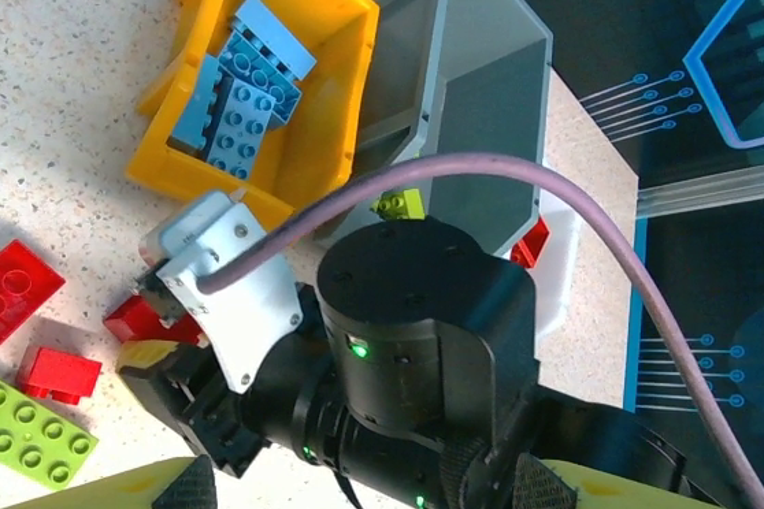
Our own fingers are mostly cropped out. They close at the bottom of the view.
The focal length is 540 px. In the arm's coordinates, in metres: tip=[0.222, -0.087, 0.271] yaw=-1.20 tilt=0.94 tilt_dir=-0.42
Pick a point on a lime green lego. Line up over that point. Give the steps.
Lime green lego: at (4, 426)
Spot straight below the gripper: (33, 402)
Gap right in the image: about -0.011 m
Gap up in the image: about -0.011 m
Image right, in the arm's axes = (cos(yaw), sin(yaw)) = (cos(-1.20), sin(-1.20)) = (0.362, -0.932)
Image up, in the arm's axes = (-sin(yaw), cos(yaw)) = (0.932, 0.362)
Move = gap right * image right + gap up * image up = -0.011 * (0.362, -0.932) + (-0.011) * (0.932, 0.362) = (-0.014, 0.006) m
Target = tip + move = (0.222, -0.087) + (-0.014, 0.006) = (0.208, -0.081) m
Distance to move = sqrt((-0.014)^2 + 0.006^2) = 0.015 m
Already lined up (within 0.02 m)? 0.015 < 0.02, so yes
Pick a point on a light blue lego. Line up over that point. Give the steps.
Light blue lego: at (253, 17)
Spot straight below the gripper: (33, 402)
Gap right in the image: about 0.111 m
Gap up in the image: about 0.255 m
Image right, in the arm's axes = (cos(yaw), sin(yaw)) = (cos(-1.20), sin(-1.20)) = (0.362, -0.932)
Image up, in the arm's axes = (-sin(yaw), cos(yaw)) = (0.932, 0.362)
Move = gap right * image right + gap up * image up = 0.111 * (0.362, -0.932) + 0.255 * (0.932, 0.362) = (0.278, -0.011) m
Target = tip + move = (0.222, -0.087) + (0.278, -0.011) = (0.500, -0.098) m
Distance to move = sqrt(0.278^2 + (-0.011)^2) = 0.278 m
Already lined up (within 0.02 m)? 0.278 >= 0.02, so no
